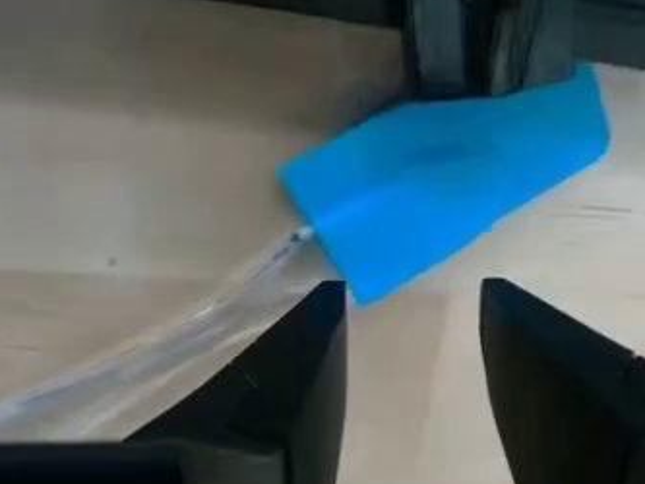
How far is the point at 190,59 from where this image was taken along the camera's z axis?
109mm

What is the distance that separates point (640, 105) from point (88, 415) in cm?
12.9

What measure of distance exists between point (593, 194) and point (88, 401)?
112 mm

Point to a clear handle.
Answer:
(119, 372)

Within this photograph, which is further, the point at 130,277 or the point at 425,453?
the point at 425,453

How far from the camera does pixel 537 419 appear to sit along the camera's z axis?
8.3 centimetres

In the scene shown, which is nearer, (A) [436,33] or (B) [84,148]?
(A) [436,33]

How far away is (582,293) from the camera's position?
0.458 ft

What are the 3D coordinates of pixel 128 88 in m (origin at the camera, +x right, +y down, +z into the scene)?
(-0.033, -0.027, 0.109)

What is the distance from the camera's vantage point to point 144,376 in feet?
0.430

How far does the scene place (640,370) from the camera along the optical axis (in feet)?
0.235

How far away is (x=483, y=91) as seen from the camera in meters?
0.090

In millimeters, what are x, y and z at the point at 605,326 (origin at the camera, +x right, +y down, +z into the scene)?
(66, 20, 144)

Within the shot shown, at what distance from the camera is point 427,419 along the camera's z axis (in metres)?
0.146

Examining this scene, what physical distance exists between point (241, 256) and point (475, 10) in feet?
0.211

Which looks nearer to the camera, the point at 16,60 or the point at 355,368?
the point at 16,60

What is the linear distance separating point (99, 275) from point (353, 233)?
0.158 ft

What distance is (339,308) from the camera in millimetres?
95
